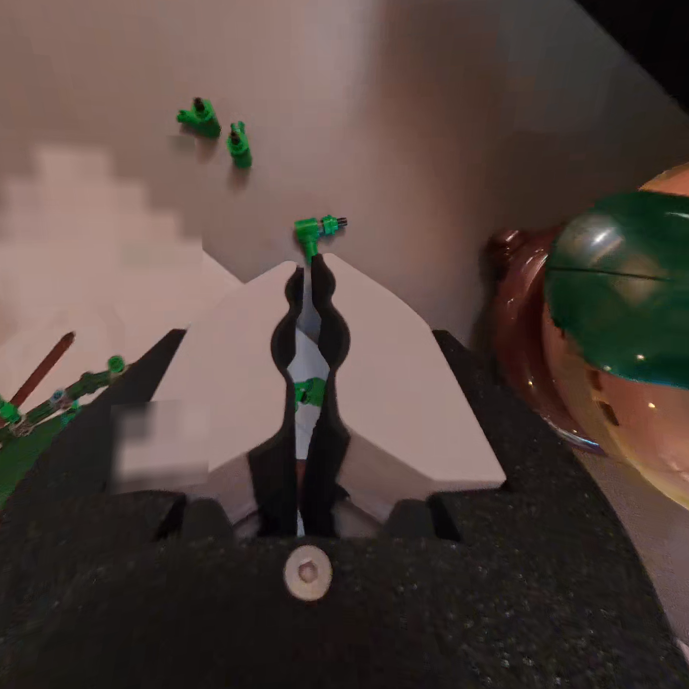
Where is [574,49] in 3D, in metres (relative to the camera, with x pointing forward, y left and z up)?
(0.153, -0.090, 0.118)

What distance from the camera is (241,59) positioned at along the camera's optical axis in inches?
5.58

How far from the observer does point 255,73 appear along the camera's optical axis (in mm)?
143

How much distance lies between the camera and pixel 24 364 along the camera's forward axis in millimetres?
140

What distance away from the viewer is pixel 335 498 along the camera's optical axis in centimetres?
15.1

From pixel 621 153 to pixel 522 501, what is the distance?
0.509 ft

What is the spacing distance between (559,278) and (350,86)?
0.123 metres

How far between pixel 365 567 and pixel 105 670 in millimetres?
30

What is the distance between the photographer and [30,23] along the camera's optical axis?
0.436 ft

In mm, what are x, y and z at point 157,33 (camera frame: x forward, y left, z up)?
(138, 75, 124)

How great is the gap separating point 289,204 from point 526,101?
101 mm

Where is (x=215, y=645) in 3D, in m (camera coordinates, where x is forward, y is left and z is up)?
(0.047, 0.015, -0.032)

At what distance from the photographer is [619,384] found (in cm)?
8.9

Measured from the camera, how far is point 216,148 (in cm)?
14.3

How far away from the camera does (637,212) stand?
0.227 feet

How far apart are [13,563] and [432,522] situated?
5.7cm

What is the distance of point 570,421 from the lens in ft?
0.439
